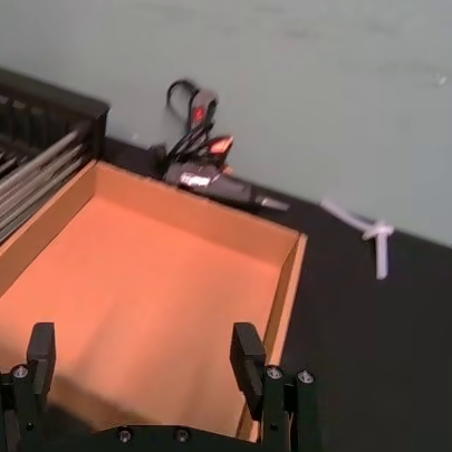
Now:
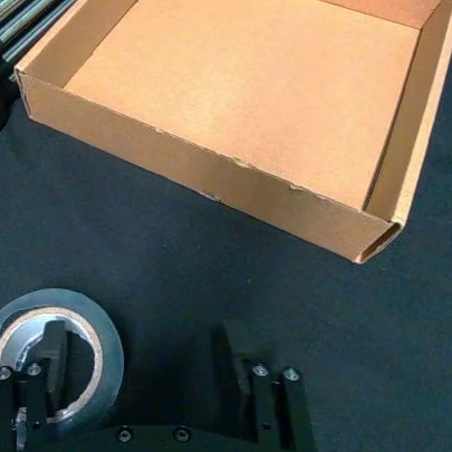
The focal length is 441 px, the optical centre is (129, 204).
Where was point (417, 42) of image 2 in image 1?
[280, 278]
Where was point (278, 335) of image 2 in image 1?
out of view
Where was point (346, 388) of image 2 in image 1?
out of view
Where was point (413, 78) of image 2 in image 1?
[274, 313]
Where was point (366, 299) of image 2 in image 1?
out of view
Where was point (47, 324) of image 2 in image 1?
out of view
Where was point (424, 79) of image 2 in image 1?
[277, 320]
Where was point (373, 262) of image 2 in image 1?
out of view
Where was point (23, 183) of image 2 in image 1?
out of view
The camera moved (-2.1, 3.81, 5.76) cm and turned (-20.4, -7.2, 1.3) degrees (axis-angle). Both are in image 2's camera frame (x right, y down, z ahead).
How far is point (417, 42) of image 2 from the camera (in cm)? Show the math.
Match in image 1: (280, 278)
Lens distortion: too large to triangulate
Estimated depth ≈ 29.4 cm
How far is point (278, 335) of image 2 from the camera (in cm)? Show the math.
Match in image 1: out of view, so can't triangulate
Estimated depth ≈ 19.5 cm
